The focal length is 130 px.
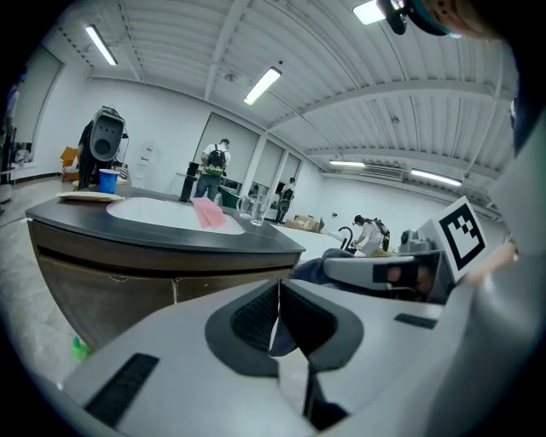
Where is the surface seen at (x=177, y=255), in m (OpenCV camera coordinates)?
(-0.198, 0.075, 0.219)

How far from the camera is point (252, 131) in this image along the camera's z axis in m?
3.487

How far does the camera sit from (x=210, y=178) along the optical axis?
85.45 inches

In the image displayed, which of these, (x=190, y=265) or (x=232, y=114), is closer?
(x=190, y=265)

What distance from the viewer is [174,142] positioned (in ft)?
7.940

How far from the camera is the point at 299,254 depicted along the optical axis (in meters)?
0.452

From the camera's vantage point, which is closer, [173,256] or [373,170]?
[173,256]

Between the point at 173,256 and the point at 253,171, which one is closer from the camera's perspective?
the point at 173,256

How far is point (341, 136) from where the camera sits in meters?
2.776

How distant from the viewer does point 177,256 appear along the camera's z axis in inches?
8.65

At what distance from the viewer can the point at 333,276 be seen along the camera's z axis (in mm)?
139

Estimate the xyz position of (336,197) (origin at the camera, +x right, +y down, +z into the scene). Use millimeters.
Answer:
(2419, -829, 4782)

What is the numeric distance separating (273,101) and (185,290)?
3.502m

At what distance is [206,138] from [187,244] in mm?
3834

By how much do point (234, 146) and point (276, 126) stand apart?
4.365 ft

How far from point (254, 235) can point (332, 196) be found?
5182 mm

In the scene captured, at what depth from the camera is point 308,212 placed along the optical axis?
17.483 ft

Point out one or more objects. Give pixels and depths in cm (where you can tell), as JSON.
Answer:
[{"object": "cloth", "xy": [207, 213], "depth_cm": 55.6}, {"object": "doors", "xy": [128, 285]}]
